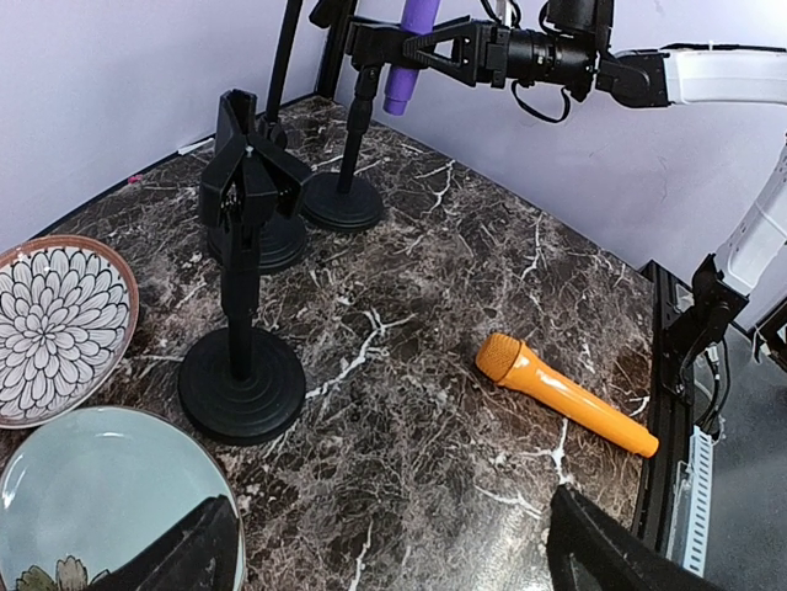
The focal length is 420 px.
- does the gripper need to shift left to line up with the patterned plate @ (69, 298)
- Yes.
- Along the approach axis only, how far from the fingertips to the patterned plate @ (69, 298)?
- 23.5cm more.
- How much does the wrist need to advance for the fingertips to be even with the glittery microphone @ (422, 21)?
- Close to 39.4cm.
- need to line up on the glittery microphone @ (422, 21), how much each way
- Move the gripper 3.6cm right and 19.6cm up.
- Side of the orange microphone @ (504, 357) with respect to the end effector: left or right?
- Right, as far as I can tell.
- find the forward offset of the orange microphone @ (504, 357) from the fingertips along the tool axis
- 26.3cm from the fingertips.
